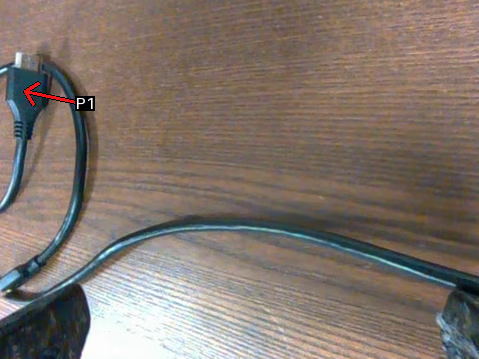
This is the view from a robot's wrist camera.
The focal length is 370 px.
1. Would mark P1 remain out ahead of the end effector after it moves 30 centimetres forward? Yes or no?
no
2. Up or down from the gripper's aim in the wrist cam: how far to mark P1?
up 2.7 centimetres
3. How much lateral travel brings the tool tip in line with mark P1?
left 15.1 centimetres
